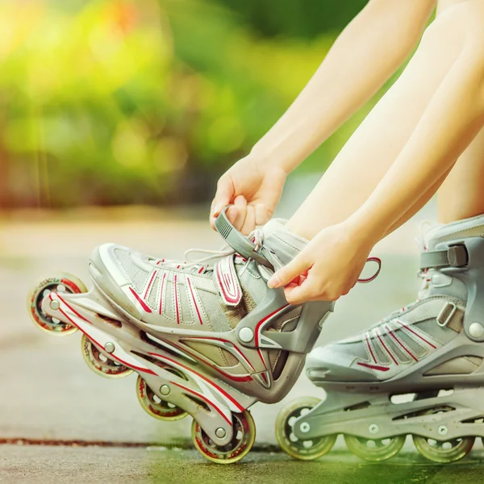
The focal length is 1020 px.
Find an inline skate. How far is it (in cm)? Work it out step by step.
Pixel: (190, 331)
Edges: (28, 298), (306, 351)
Size in pixels = √((306 - 28)² + (351 - 298)²) = 283 px
Actual size ≈ 35.0 cm
Depth = focal length × actual size / size in pixels = 1020 × 35.0 / 283 = 126.1 cm
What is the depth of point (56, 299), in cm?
129.3
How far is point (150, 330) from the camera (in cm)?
125.2
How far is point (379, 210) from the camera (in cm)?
115.3
